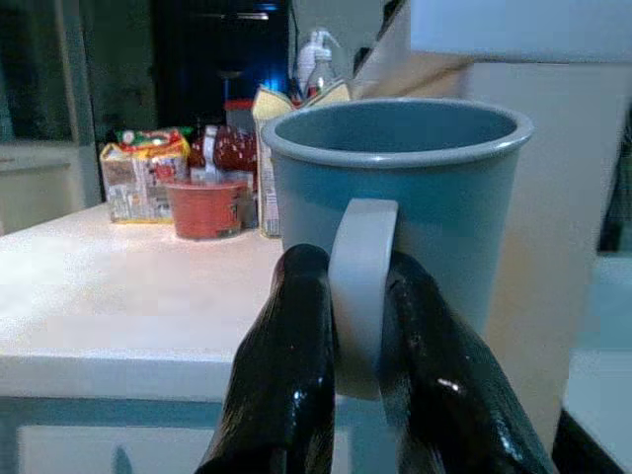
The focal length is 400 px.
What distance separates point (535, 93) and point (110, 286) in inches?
15.57

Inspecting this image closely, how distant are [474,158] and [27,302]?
16.02 inches

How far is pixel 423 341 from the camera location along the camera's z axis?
0.064m

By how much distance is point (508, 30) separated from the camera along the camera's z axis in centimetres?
21.6

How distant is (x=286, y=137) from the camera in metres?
0.143

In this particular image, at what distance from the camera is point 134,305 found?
0.359 m

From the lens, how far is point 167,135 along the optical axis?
69.5 centimetres

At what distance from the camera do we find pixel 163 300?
369 millimetres

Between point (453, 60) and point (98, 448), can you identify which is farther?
point (98, 448)

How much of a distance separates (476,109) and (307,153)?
0.078 m

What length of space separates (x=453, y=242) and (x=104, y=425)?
32.6 centimetres

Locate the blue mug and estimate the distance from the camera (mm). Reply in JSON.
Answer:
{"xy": [395, 197], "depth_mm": 97}

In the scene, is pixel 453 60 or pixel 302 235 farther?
pixel 453 60

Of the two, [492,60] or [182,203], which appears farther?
[182,203]

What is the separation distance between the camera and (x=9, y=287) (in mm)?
394

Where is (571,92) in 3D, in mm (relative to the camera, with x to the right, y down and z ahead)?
(148, -83, 233)

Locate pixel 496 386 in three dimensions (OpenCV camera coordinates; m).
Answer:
(0.027, 0.023, 0.061)

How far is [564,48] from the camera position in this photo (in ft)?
0.728
